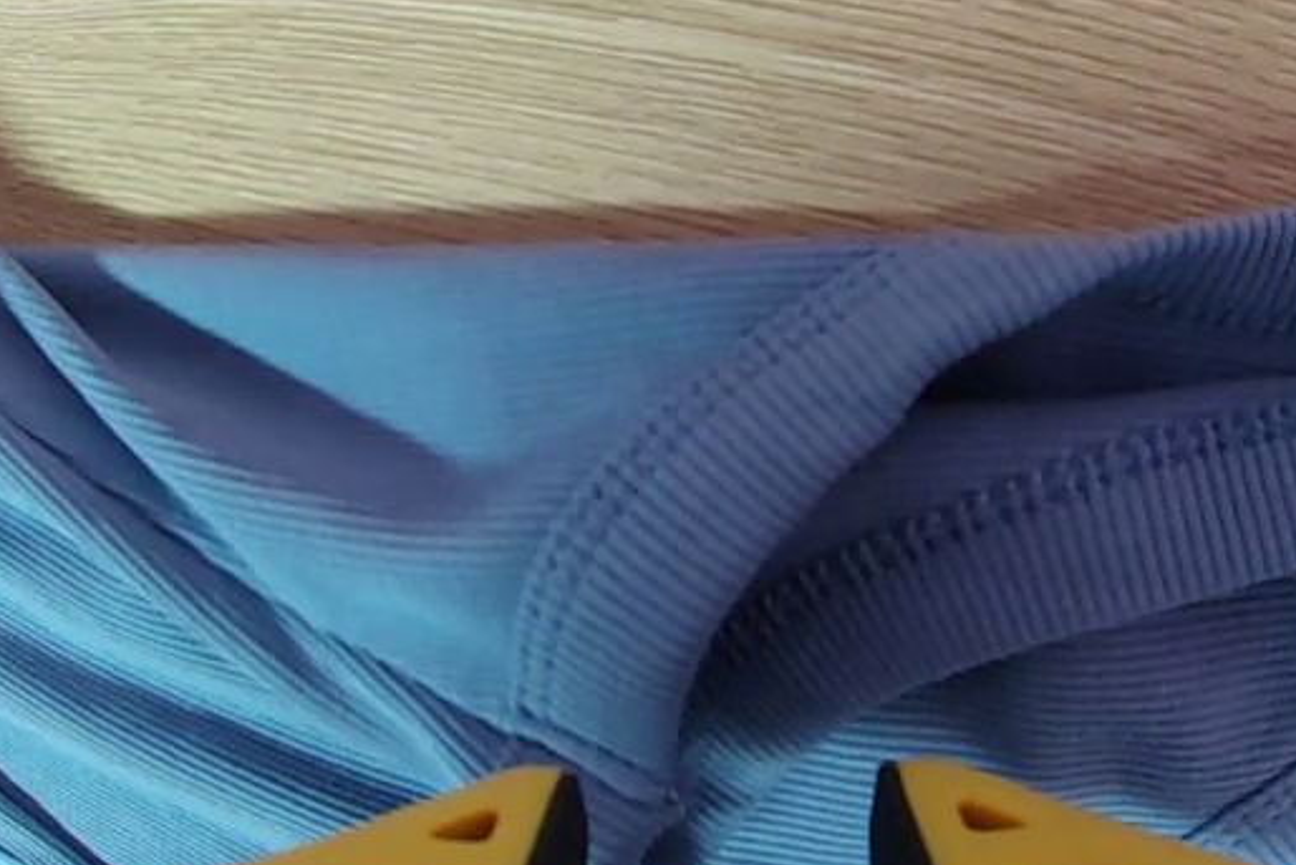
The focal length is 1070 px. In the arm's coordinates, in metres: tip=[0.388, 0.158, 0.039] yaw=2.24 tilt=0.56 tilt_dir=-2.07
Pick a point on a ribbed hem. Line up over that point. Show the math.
Ribbed hem: at (679, 601)
Going straight down, the gripper lands at: (780, 736)
Offset right in the picture: about -0.007 m
Offset up in the picture: about 0.020 m
Picture right, in the arm's axes = (cos(yaw), sin(yaw)) = (cos(2.24), sin(2.24)) = (-0.620, 0.784)
Picture up, in the arm's axes = (-sin(yaw), cos(yaw)) = (-0.784, -0.620)
Move = offset right * picture right + offset up * picture up = -0.007 * (-0.620, 0.784) + 0.020 * (-0.784, -0.620) = (-0.011, -0.018) m
Goal = tip + move = (0.388, 0.158) + (-0.011, -0.018) = (0.377, 0.140) m
Length of the move = sqrt((-0.011)^2 + (-0.018)^2) = 0.021 m
Lined up to begin with (within 0.02 m)? 0.021 >= 0.02, so no
